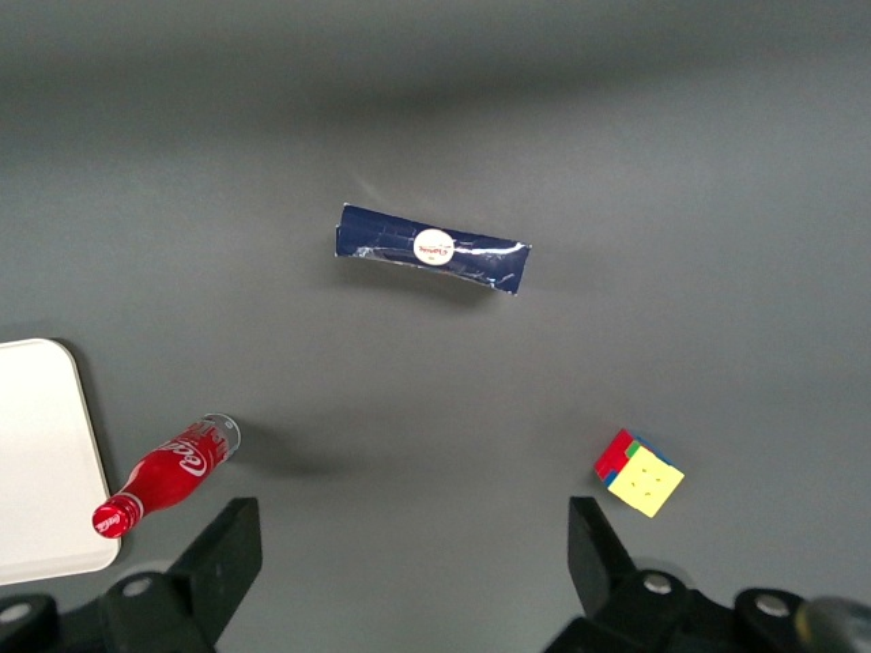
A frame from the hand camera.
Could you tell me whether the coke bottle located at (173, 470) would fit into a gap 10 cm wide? Yes
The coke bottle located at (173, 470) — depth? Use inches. 18.0
